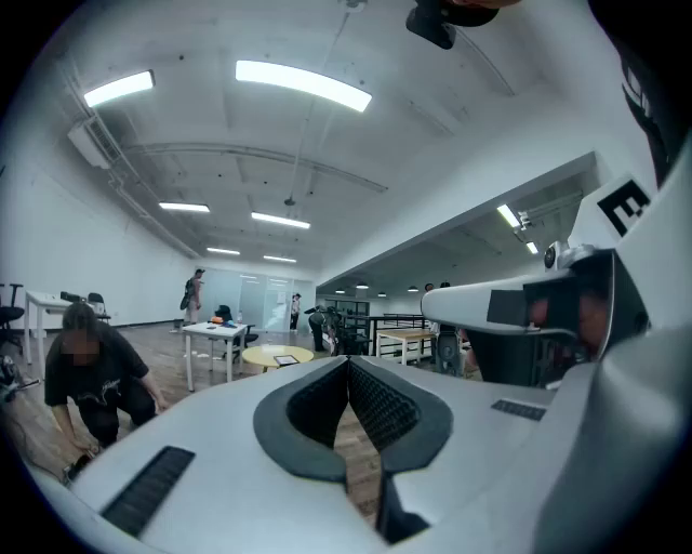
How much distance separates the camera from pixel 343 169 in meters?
2.653

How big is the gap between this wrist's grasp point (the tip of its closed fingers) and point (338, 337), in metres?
2.243

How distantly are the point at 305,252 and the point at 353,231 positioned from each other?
10.174 ft

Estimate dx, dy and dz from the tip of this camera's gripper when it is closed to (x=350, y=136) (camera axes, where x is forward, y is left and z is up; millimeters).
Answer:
(1904, -48, 2161)

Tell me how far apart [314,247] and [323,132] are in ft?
16.746

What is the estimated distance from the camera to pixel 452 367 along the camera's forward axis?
8.492 ft

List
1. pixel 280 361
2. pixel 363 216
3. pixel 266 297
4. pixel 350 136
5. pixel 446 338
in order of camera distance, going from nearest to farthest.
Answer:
pixel 280 361 → pixel 350 136 → pixel 446 338 → pixel 363 216 → pixel 266 297

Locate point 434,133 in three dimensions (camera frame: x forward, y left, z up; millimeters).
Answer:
(1791, -1289, 2133)

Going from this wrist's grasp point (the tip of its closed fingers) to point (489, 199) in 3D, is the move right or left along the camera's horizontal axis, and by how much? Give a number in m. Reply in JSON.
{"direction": "right", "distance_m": 1.445}

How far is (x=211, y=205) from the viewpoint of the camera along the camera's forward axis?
3770 mm

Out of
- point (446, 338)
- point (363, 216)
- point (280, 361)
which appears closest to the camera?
point (280, 361)

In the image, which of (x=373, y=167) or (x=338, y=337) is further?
(x=373, y=167)

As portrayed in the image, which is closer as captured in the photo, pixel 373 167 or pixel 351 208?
pixel 373 167

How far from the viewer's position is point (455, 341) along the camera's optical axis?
2.465 m

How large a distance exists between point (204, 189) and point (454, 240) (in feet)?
24.922

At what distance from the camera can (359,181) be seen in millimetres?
2813

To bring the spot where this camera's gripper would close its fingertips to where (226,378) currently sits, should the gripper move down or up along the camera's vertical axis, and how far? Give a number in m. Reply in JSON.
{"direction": "down", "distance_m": 1.439}

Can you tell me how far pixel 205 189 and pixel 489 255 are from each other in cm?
984.4

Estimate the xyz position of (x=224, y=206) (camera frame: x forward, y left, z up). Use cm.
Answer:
(389.2, 357.1, 207.2)

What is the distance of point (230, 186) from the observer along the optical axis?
3154 mm

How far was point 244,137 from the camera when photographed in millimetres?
1836

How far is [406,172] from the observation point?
8.147 ft

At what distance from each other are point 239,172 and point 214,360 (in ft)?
12.293

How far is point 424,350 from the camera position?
12.315 feet

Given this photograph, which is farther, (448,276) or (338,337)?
(448,276)

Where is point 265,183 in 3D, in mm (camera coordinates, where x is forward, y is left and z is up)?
(3181, 1844, 2122)

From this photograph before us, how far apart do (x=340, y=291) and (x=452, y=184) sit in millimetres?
5940
